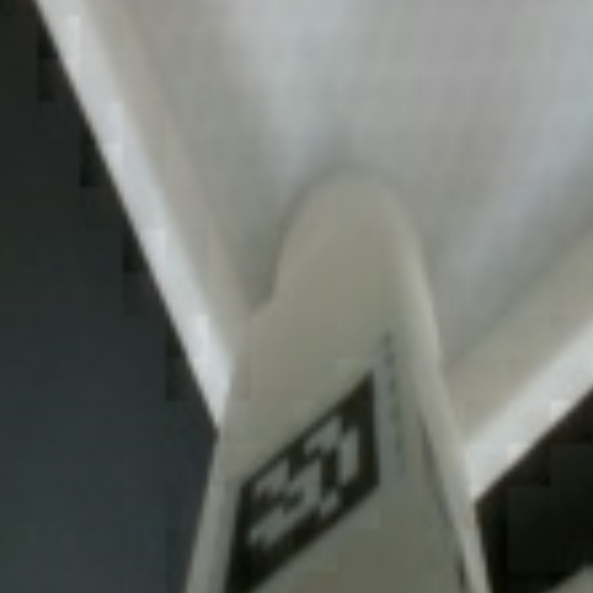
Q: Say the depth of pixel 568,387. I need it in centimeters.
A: 15.8 centimeters
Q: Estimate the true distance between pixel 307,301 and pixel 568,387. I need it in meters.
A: 0.051 meters
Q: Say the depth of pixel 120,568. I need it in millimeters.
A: 203 millimeters
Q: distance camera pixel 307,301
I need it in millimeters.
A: 151 millimeters
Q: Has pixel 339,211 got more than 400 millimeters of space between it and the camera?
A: no
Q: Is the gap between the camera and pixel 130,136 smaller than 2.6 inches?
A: no
